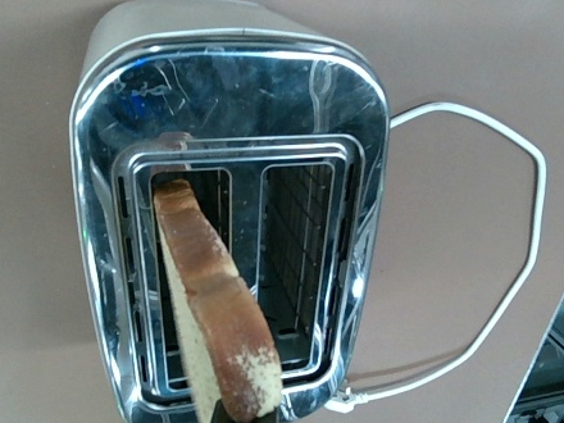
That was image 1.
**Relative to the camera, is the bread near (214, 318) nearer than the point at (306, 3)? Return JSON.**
{"answer": true}

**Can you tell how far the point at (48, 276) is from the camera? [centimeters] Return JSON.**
{"answer_cm": 42.4}

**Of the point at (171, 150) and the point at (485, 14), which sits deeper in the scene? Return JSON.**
{"answer": "point at (485, 14)"}

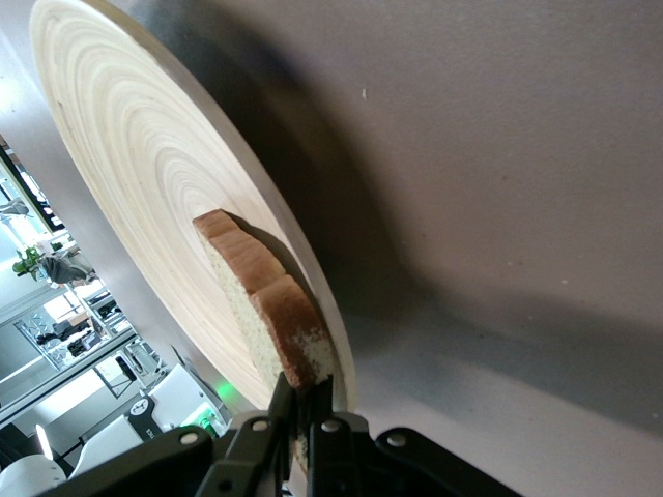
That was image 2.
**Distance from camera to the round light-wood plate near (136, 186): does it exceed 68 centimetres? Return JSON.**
{"answer": false}

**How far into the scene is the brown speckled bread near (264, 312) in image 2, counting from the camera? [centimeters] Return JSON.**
{"answer_cm": 14.6}

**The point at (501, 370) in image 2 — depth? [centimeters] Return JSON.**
{"answer_cm": 16.1}

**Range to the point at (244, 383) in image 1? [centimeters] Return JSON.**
{"answer_cm": 13.6}

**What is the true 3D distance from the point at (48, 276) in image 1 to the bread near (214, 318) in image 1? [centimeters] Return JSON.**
{"answer_cm": 33.4}

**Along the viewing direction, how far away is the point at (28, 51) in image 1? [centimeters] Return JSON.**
{"answer_cm": 34.6}

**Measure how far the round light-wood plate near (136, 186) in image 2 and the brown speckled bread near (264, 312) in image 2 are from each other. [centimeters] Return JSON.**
{"answer_cm": 22.8}

